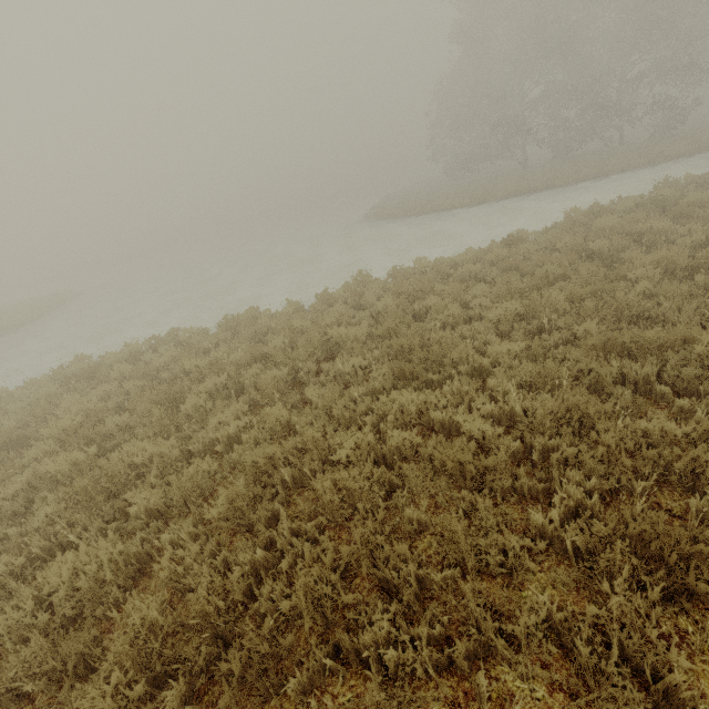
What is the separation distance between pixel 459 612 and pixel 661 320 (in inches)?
229

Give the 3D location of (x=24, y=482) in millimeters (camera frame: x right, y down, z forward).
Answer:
(-5150, 1999, 5539)

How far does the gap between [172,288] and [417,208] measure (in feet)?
61.4

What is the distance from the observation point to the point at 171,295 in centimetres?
2206

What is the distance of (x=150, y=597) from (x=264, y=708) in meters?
1.83

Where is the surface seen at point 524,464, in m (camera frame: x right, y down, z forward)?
(2.01, 1.30, 4.19)

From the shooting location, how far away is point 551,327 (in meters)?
6.71

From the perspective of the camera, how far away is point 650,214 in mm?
9914

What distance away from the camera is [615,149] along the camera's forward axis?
28.5 metres

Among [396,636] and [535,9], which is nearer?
[396,636]

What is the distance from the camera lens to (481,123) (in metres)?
34.7

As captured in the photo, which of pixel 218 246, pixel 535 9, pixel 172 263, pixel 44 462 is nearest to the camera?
pixel 44 462

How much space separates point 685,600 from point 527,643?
1.25 m

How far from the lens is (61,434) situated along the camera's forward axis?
676 centimetres

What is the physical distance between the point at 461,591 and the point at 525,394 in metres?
2.85

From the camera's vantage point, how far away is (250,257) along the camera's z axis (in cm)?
2919

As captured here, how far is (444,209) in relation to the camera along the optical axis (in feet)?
83.4

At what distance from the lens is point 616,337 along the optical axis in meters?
4.99

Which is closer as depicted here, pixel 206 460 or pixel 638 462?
pixel 638 462

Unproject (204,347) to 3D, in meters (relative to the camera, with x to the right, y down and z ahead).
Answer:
(-4.18, -0.20, 9.88)

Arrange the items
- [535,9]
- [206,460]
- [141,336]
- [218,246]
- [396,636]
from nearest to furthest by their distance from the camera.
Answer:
1. [396,636]
2. [206,460]
3. [141,336]
4. [535,9]
5. [218,246]

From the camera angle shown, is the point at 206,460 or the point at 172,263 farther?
the point at 172,263
